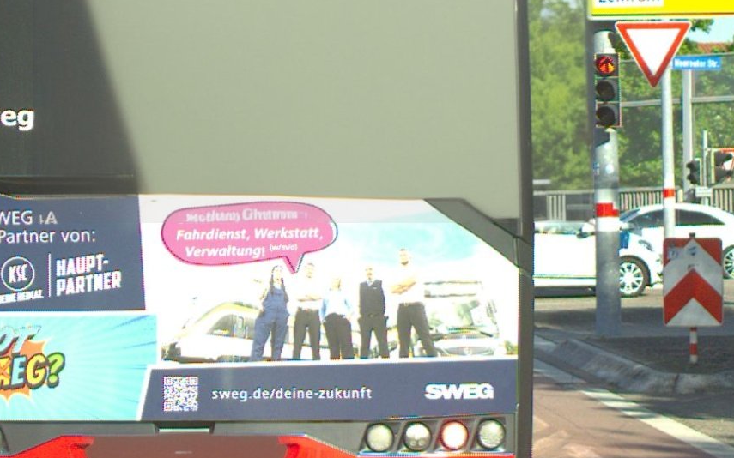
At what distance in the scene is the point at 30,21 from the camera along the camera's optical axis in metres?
10.5

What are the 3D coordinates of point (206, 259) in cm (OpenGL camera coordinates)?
(-60, -11, -1093)

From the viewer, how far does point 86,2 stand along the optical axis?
1048 cm

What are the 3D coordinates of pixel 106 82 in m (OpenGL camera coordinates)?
(-0.93, 0.52, -10.49)

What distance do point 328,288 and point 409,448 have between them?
25.5 inches

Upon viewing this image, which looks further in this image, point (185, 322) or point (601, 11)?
point (601, 11)

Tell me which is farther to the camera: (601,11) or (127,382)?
(601,11)

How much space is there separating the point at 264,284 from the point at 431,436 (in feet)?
2.64

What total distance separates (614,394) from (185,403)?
44.8 ft

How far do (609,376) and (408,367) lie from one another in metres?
15.6

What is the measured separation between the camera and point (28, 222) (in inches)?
413

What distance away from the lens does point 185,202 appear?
412 inches

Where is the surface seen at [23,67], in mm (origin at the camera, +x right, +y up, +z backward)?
(-1227, 576, -10497)

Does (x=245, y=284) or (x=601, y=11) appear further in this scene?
(x=601, y=11)

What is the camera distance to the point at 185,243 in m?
10.5

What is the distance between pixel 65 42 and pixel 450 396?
6.13 feet

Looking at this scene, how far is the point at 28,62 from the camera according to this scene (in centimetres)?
1047

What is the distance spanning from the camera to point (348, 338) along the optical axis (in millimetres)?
10571

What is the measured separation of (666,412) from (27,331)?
1209cm

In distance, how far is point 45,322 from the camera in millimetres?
10514

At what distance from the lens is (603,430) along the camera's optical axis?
20264 mm
